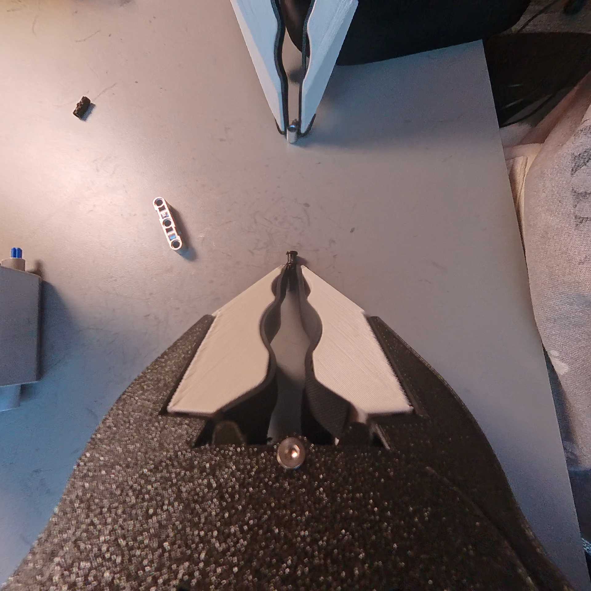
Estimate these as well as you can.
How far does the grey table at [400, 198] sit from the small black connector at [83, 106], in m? About 0.237 m.
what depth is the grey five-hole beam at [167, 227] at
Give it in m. About 0.157 m.
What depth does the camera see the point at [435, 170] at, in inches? About 6.6 in.
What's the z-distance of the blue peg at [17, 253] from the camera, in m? About 0.154 m.
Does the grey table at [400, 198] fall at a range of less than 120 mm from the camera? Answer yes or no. No.
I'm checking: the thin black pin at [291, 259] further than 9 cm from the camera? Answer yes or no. Yes.
